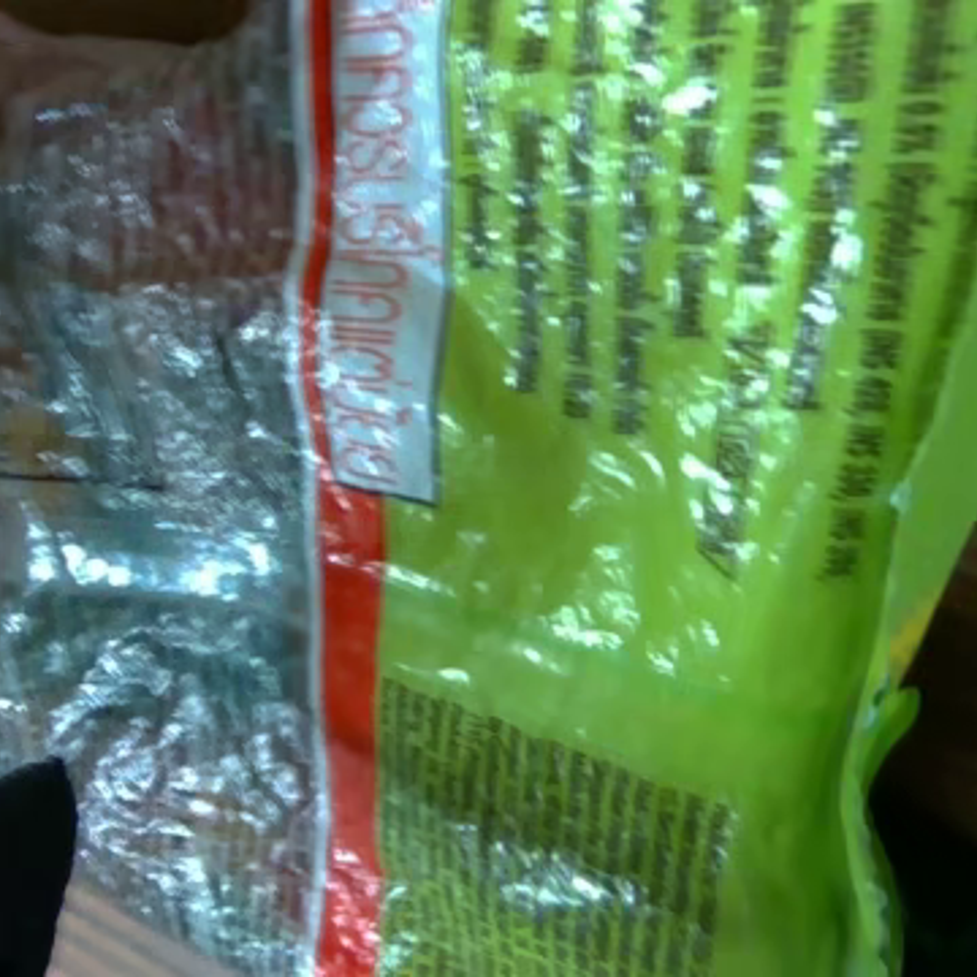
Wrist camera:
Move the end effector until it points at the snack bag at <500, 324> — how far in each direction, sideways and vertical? right: 0.5 cm and up: 4.9 cm
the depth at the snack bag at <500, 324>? 8.7 cm
